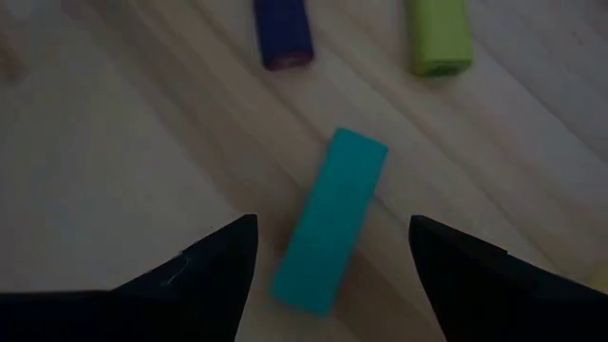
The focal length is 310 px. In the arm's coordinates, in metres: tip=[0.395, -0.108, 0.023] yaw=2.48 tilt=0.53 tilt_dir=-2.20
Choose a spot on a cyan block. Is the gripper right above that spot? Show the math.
Cyan block: at (332, 218)
Going straight down, the gripper lands at: (333, 224)
Offset right in the picture ≈ -0.001 m
Offset up in the picture ≈ 0.002 m
Picture right, in the arm's axes = (cos(yaw), sin(yaw)) = (cos(2.48), sin(2.48)) = (-0.789, 0.614)
Picture up, in the arm's axes = (-sin(yaw), cos(yaw)) = (-0.614, -0.789)
Move = offset right × picture right + offset up × picture up = -0.001 × (-0.789, 0.614) + 0.002 × (-0.614, -0.789) = (0.000, -0.002) m
Target = tip + move = (0.395, -0.108) + (0.000, -0.002) = (0.395, -0.110) m
Length of the move = √(0.000² + (-0.002)²) = 0.002 m
Lined up (within 0.02 m)? 0.002 < 0.02, so yes
